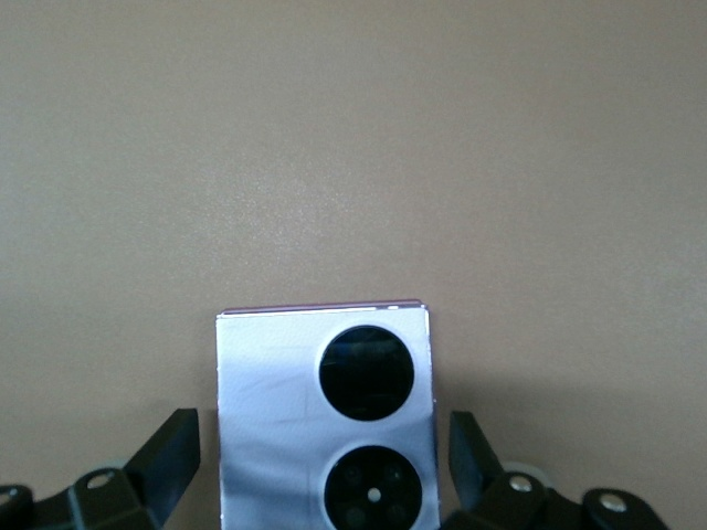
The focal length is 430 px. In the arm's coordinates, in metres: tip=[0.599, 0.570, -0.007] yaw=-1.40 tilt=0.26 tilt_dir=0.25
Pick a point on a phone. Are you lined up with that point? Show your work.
Phone: pixel (327, 398)
Going straight down, the gripper lands at: (328, 422)
Offset right in the picture ≈ 0.002 m
Offset up in the picture ≈ 0.013 m
Picture right, in the arm's axes = (cos(yaw), sin(yaw)) = (cos(-1.40), sin(-1.40)) = (0.170, -0.985)
Picture up, in the arm's axes = (-sin(yaw), cos(yaw)) = (0.985, 0.170)
Move = offset right * picture right + offset up * picture up = 0.002 * (0.170, -0.985) + 0.013 * (0.985, 0.170) = (0.013, 0.000) m
New position = tip + move = (0.599, 0.570) + (0.013, 0.000) = (0.612, 0.570) m
Distance to move = sqrt(0.013^2 + 0.000^2) = 0.013 m
Lined up (within 0.02 m)? 0.013 < 0.02, so yes
